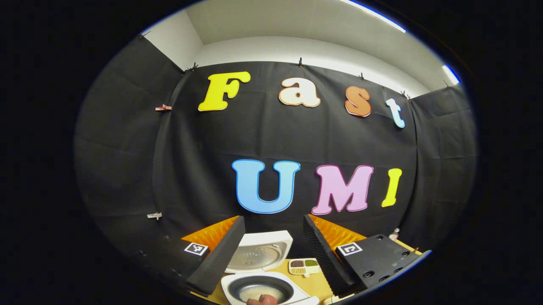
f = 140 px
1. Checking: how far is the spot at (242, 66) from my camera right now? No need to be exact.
724mm
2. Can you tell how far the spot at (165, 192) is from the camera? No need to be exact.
590mm
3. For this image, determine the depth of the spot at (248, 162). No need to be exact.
651mm
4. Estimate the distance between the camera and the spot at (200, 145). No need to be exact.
659mm
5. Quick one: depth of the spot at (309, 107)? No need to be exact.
676mm
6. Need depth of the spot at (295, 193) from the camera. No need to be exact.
631mm
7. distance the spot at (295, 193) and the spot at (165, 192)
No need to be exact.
751mm
